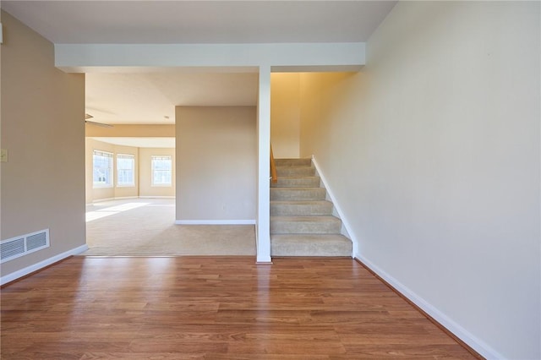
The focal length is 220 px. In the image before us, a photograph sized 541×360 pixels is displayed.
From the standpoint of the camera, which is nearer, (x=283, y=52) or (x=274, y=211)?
(x=283, y=52)

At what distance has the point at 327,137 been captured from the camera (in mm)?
3598

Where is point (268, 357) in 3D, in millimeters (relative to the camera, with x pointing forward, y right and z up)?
(1225, -12, -981)

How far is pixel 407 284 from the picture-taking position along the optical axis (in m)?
1.79

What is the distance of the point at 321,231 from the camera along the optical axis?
9.86 ft

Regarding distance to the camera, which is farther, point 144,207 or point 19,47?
point 144,207

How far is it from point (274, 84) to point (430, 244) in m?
4.87

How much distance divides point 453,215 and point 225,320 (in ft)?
5.33

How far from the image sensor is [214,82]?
3.48 metres

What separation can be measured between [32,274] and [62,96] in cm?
198

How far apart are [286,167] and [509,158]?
3286 millimetres

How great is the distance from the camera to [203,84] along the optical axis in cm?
353

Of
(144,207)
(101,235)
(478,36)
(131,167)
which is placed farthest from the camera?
(131,167)

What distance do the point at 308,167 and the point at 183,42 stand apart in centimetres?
277

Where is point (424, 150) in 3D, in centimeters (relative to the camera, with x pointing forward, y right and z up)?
(159, 111, 21)

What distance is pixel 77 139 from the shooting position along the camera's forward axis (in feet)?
9.37

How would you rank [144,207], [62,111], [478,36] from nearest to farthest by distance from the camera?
[478,36] → [62,111] → [144,207]

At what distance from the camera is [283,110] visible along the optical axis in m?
5.42

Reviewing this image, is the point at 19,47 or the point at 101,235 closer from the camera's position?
the point at 19,47

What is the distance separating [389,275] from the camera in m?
2.03

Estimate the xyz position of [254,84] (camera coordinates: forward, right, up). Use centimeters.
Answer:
(360, -27, 155)

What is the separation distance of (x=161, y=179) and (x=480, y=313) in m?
11.7

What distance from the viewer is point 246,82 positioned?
3480 millimetres
